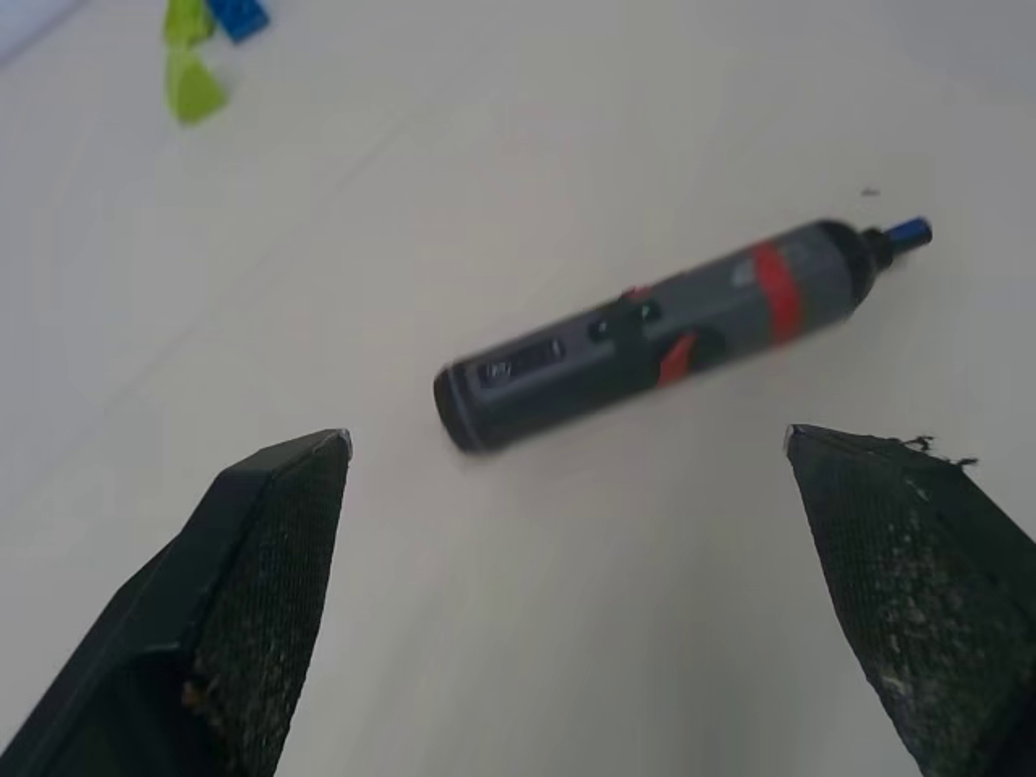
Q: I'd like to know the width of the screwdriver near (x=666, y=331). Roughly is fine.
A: Approximately 3 centimetres.
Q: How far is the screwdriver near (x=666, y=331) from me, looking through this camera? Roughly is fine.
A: Approximately 20 centimetres.
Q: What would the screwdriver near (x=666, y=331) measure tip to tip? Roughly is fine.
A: Approximately 17 centimetres.
